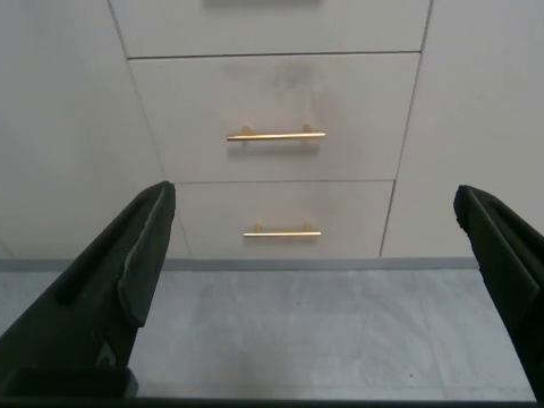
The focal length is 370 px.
Could you tell me how far apart pixel [13, 143] and pixel [362, 48] really are? [centimeters]
Somewhere around 57.5 centimetres.
i need the depth for pixel [279, 129]
[centimeters]
Close to 58.2 centimetres.
What's the camera depth reading for pixel [482, 337]? [centimeters]
I'd estimate 74.7 centimetres.
Work out whether pixel [68, 185] or pixel [2, 48] is the more distant one.
Pixel [68, 185] sits farther back.
What's the range from the camera to pixel [362, 48]? [centimeters]
Close to 48.2 centimetres.
What's the z-distance of pixel [13, 143] from the camera? [centimeters]
Roughly 63.1 centimetres from the viewpoint.
